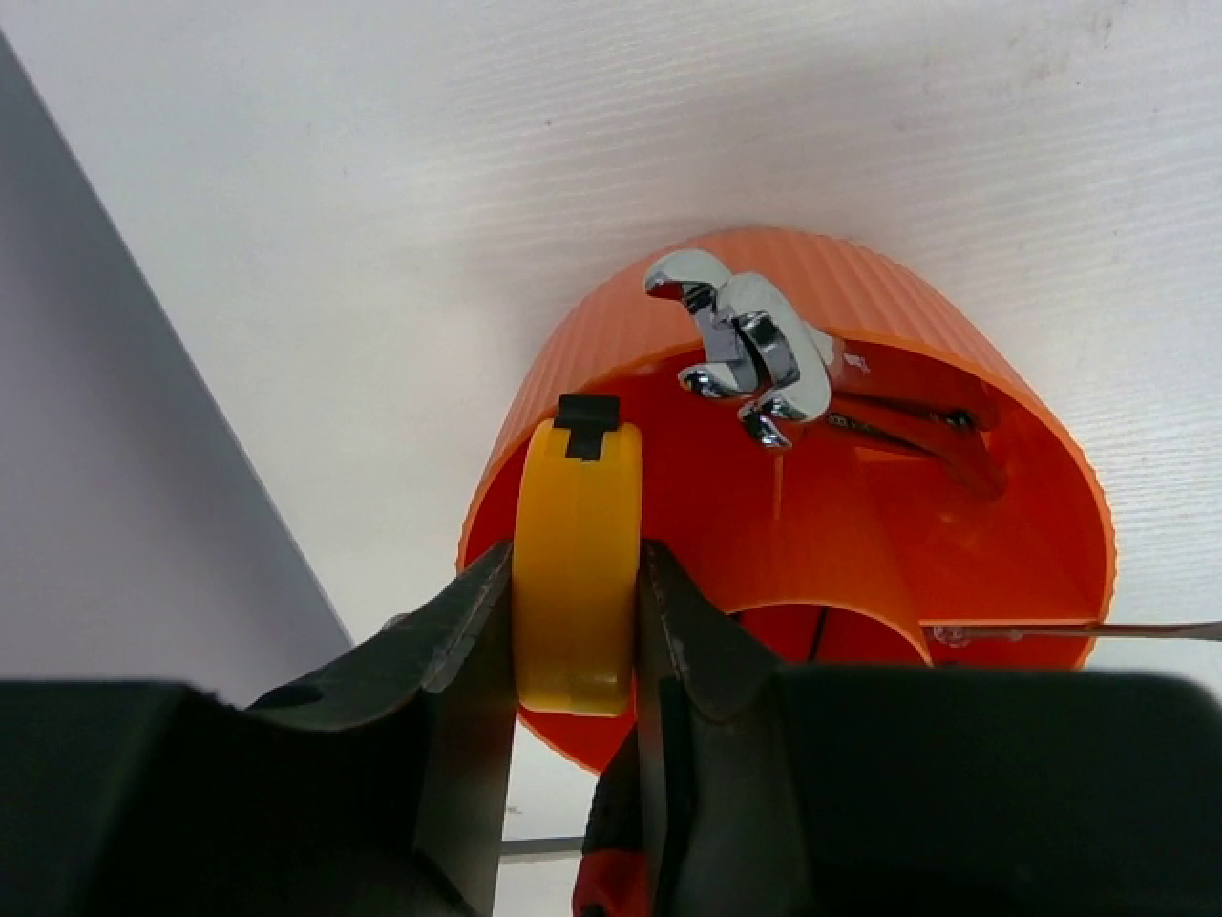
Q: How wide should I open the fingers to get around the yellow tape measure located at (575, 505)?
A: 2.1 centimetres
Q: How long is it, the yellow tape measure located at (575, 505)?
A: 5.6 centimetres
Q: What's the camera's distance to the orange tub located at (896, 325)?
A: 13.9 centimetres
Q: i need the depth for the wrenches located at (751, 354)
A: 10.8 centimetres
